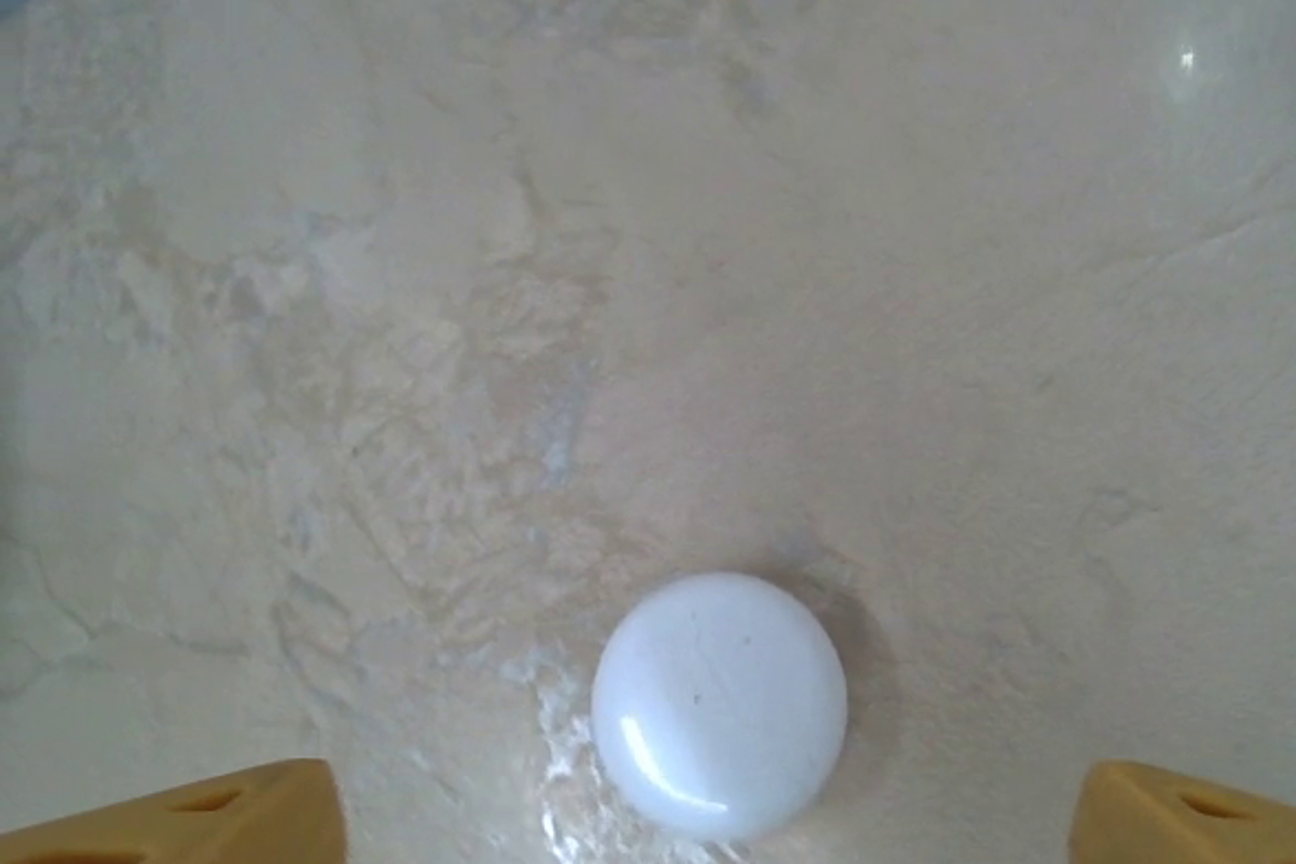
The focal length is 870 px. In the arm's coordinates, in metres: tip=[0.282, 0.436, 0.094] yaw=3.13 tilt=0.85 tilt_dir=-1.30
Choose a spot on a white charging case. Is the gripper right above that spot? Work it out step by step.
White charging case: pixel (719, 706)
Where the gripper would land: (820, 801)
Gap right in the picture ≈ -0.016 m
Gap up in the picture ≈ 0.016 m
Picture right, in the arm's axes = (cos(yaw), sin(yaw)) = (cos(3.13), sin(3.13)) = (-1.000, 0.012)
Picture up, in the arm's axes = (-sin(yaw), cos(yaw)) = (-0.012, -1.000)
Move = gap right × picture right + gap up × picture up = -0.016 × (-1.000, 0.012) + 0.016 × (-0.012, -1.000) = (0.016, -0.016) m
New position = tip + move = (0.282, 0.436) + (0.016, -0.016) = (0.298, 0.420) m
Length of the move = √(0.016² + (-0.016)²) = 0.023 m
Lined up (within 0.02 m)? 0.023 ≥ 0.02, so no
